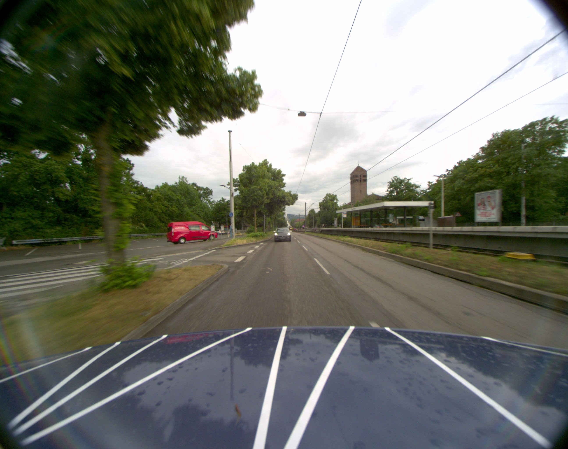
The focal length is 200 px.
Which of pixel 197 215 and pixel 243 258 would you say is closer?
pixel 243 258

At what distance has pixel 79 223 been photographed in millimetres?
21633

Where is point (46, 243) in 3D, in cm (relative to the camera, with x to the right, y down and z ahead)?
(-2222, 160, 1855)

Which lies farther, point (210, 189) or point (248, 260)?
point (210, 189)

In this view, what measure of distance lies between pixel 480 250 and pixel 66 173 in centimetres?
3470

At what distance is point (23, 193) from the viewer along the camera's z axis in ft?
53.0

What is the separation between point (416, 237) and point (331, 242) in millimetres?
6517

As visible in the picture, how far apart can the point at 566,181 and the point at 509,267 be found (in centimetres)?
8659

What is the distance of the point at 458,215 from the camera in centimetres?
3303

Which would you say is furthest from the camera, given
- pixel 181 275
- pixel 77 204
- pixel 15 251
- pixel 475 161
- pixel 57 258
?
pixel 475 161

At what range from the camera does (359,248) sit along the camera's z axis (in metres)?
12.5

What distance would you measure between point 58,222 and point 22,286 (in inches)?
822

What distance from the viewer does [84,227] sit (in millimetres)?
22232

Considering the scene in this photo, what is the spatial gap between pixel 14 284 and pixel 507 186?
4339 centimetres

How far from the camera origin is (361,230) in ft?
80.0

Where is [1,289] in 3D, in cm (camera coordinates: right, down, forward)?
(-958, 211, 674)

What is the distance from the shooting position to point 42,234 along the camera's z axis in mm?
18290

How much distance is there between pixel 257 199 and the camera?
2270 cm

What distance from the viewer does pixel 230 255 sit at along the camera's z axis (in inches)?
460

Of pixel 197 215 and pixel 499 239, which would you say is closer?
pixel 499 239

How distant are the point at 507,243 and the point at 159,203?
43.9 meters

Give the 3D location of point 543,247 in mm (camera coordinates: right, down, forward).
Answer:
(10273, 824, 7936)

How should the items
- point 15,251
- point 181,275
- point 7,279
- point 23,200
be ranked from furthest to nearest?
point 23,200
point 15,251
point 7,279
point 181,275
